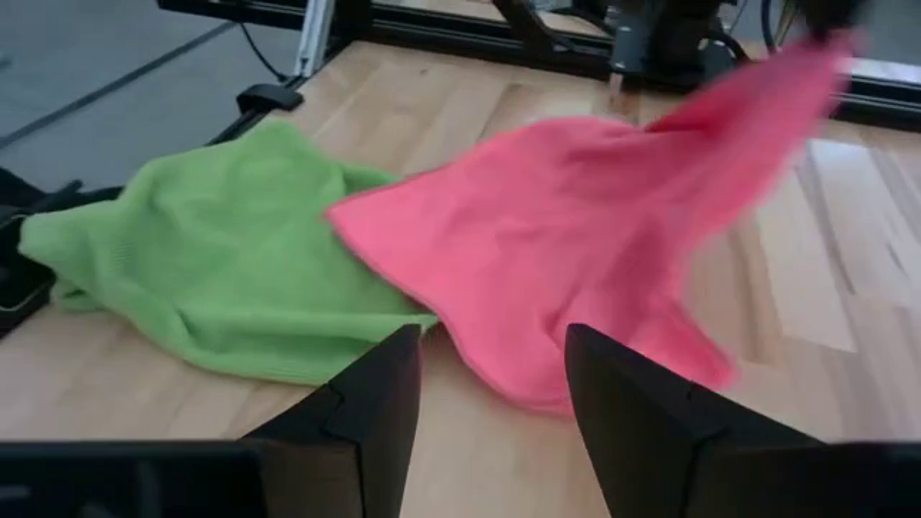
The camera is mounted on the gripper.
camera depth of the narrow pink towel at (536, 238): 31 cm
fingertip-to-narrow pink towel at (536, 238) lateral offset: 4 cm right
